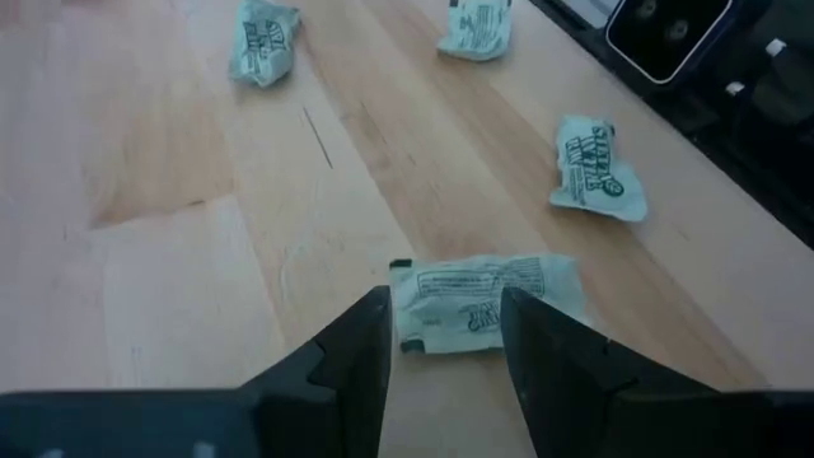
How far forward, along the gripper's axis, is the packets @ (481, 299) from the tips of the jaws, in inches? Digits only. 0.4
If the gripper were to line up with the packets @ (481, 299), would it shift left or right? right
